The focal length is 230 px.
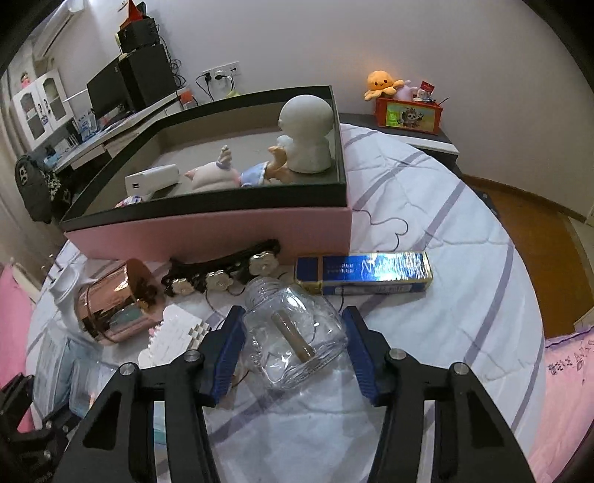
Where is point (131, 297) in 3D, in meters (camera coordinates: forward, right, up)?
(0.106, -0.093, -0.024)

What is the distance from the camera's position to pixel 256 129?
28.7 cm

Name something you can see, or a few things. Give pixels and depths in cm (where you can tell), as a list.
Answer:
- white block model (175, 334): 10.2 cm
- white power bank (152, 180): 19.3 cm
- pink storage box (223, 230): 12.6 cm
- clear glass jar (297, 334)
- white figurine (306, 134): 16.2 cm

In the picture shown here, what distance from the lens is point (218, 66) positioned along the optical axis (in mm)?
942

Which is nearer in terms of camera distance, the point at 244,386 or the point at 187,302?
the point at 244,386

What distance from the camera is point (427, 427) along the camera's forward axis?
73 mm

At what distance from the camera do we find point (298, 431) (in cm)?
8.5

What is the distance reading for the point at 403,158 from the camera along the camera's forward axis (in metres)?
0.200

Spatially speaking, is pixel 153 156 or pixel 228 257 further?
pixel 153 156

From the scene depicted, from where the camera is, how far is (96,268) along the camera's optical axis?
174 millimetres

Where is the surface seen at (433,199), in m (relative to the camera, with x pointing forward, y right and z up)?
(0.161, 0.117, 0.046)

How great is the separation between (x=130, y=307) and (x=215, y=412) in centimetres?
7.6

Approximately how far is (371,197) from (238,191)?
4.36 inches

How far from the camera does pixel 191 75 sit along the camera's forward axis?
98.9 cm

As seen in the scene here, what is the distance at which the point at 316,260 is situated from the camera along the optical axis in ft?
0.426

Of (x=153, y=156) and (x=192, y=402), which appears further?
(x=153, y=156)

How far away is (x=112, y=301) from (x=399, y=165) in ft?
0.840

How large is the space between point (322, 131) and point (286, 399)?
0.607 feet
